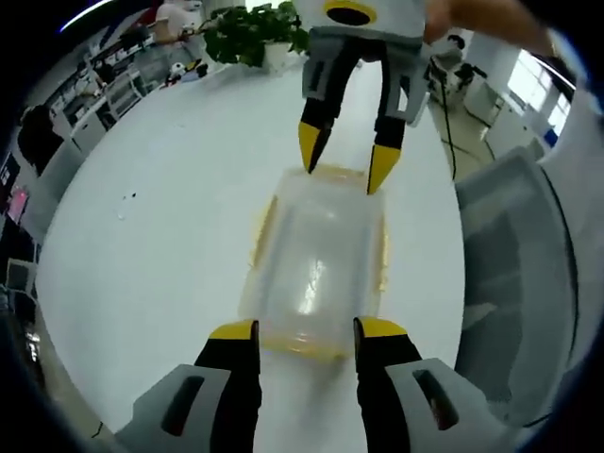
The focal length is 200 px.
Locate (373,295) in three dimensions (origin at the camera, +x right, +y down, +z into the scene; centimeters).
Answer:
(7.7, 8.0, 21.6)

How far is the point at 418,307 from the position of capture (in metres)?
0.21

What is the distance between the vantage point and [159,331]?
0.18 meters

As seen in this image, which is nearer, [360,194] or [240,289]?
[240,289]

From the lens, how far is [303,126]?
0.529 ft

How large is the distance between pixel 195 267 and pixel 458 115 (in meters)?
3.46

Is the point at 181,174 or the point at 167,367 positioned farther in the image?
the point at 181,174

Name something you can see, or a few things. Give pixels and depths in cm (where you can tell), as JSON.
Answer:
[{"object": "white table", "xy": [170, 217], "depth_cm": 26.0}, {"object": "grey mesh chair", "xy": [514, 274]}, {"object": "clear plastic food container", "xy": [321, 260]}, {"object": "potted plant", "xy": [250, 33]}]

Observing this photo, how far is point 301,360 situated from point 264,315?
0.215 feet

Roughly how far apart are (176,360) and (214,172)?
289mm

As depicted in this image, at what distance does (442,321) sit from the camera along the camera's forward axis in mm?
196

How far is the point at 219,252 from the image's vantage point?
0.24m

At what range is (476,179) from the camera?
265mm

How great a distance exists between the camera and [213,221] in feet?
0.85

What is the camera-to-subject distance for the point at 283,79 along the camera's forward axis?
48.5 cm

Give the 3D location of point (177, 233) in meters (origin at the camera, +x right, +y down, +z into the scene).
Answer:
(-0.188, 0.009, 0.248)

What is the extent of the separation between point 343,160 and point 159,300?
1.139 ft

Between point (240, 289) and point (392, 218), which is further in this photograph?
point (392, 218)
